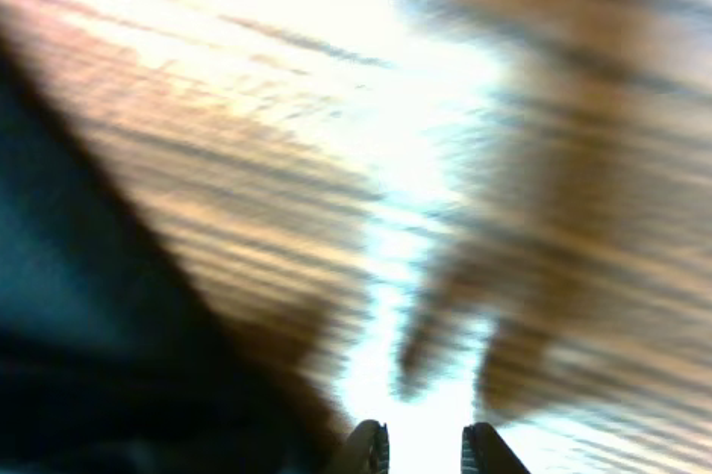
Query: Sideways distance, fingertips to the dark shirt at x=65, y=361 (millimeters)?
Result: About 78 millimeters left.
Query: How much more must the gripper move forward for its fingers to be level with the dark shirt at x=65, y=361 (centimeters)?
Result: About 1.6 centimeters along the axis.
